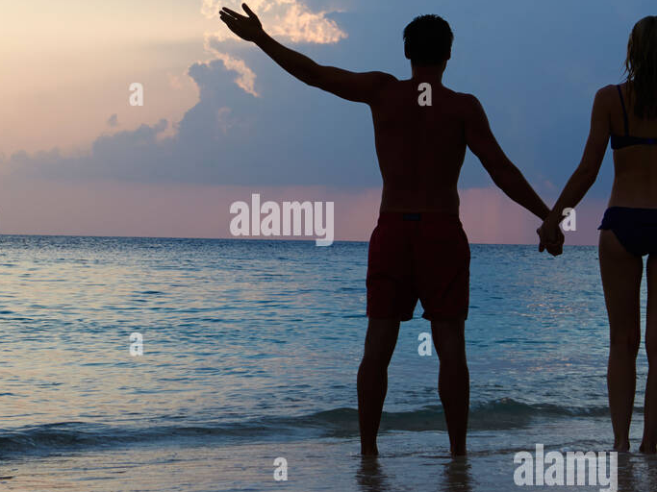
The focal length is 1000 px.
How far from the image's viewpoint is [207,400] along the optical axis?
8686mm

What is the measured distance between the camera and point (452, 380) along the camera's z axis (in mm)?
5058

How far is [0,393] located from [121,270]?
34583 mm

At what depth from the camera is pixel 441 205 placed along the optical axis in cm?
491

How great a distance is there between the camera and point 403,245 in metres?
4.90

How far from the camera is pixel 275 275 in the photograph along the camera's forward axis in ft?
139

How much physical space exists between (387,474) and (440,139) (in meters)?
1.67

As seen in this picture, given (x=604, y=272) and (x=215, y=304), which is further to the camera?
(x=215, y=304)

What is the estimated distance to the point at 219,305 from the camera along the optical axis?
2203cm

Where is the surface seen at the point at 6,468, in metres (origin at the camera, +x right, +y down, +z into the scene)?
(-1.81, 1.25, 5.53)

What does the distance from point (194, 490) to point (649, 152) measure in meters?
2.70

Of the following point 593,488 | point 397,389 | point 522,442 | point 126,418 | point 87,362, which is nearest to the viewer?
point 593,488

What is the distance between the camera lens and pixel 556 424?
782 cm

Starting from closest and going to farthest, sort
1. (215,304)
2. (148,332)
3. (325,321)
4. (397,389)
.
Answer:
(397,389) < (148,332) < (325,321) < (215,304)

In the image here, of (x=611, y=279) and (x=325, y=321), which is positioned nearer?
(x=611, y=279)

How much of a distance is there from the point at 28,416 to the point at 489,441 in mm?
3431

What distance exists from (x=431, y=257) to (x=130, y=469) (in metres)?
2.03

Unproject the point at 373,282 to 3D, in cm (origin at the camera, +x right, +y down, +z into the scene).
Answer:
(22, 18, 499)

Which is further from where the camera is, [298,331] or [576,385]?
[298,331]

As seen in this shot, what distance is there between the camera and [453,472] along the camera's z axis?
4.97 m

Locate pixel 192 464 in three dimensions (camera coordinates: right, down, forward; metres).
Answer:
(-0.76, 1.23, 5.58)

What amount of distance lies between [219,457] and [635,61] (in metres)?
3.16

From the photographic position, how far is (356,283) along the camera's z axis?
3754 cm
